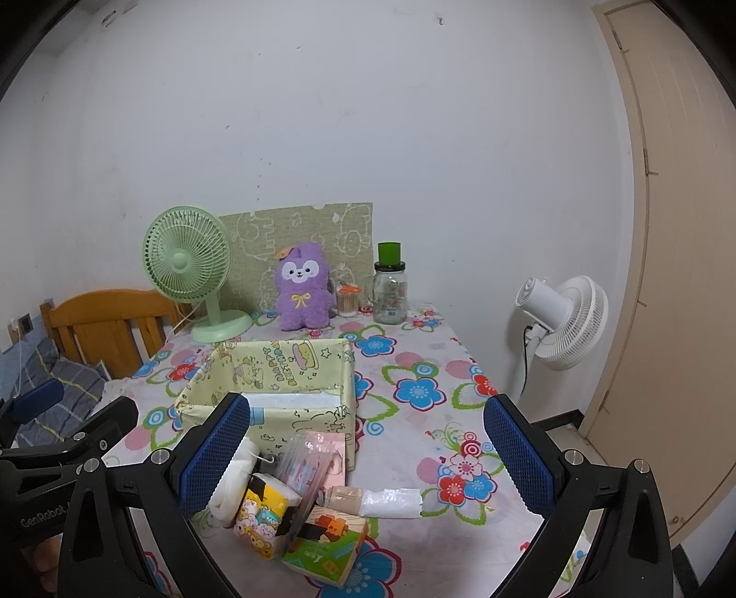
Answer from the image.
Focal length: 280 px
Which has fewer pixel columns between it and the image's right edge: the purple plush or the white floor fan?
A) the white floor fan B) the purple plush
A)
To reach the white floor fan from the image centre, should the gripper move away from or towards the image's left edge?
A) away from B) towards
A)
